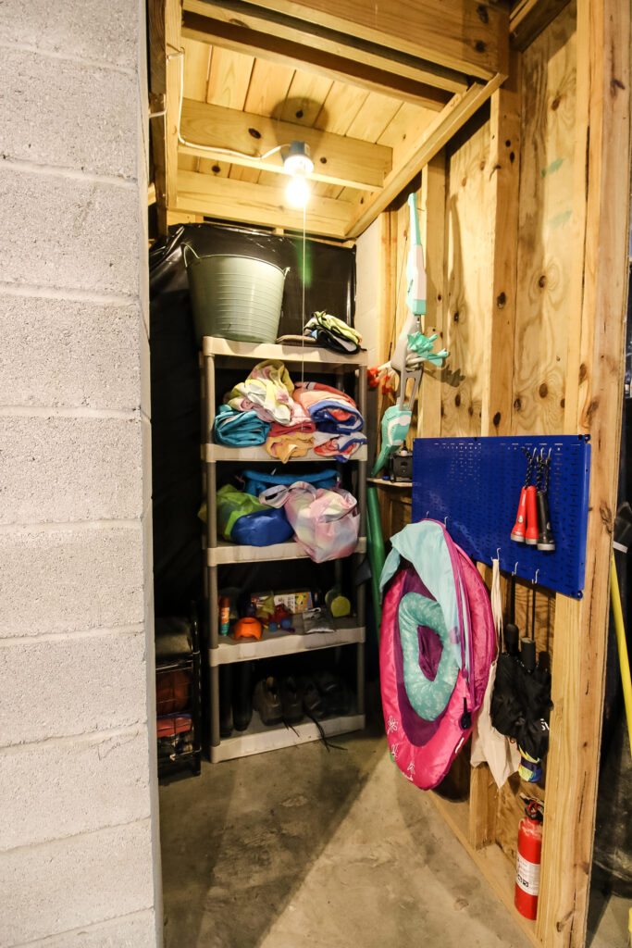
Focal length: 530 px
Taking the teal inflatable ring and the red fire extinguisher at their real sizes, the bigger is the teal inflatable ring.
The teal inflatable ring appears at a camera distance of 1.8 m.
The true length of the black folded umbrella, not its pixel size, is 0.5 m.
